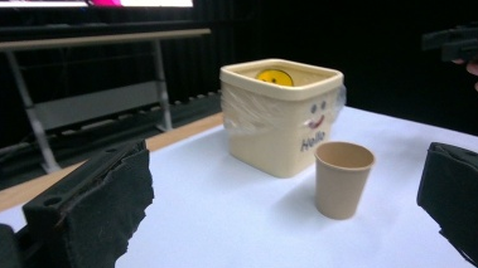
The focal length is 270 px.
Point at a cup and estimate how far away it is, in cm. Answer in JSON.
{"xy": [344, 160], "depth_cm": 37.3}
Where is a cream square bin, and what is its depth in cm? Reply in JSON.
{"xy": [279, 117], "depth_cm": 38.4}
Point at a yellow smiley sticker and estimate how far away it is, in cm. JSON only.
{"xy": [274, 76], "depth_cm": 53.7}
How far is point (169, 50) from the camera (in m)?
2.391
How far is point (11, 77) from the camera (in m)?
1.563
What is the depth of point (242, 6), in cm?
286.3
